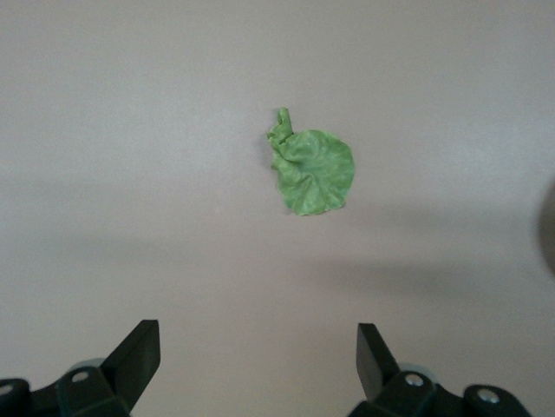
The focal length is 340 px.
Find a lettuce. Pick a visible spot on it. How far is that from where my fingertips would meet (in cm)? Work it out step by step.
Where the fingertips would meet: pixel (259, 339), depth: about 16.4 cm
Lettuce: pixel (312, 169), depth: about 42.5 cm
Forward = object depth - fingertip depth = 42.5 - 16.4 = 26.1 cm
Right of the fingertips: about 5.1 cm
Down from the fingertips: about -11.6 cm
Straight-line distance = sqrt(forward^2 + right^2 + down^2) = sqrt(26.1^2 + 5.1^2 + (-11.6)^2) = 29.0 cm
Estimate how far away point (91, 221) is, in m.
0.472
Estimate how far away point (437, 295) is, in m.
0.445
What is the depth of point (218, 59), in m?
0.431
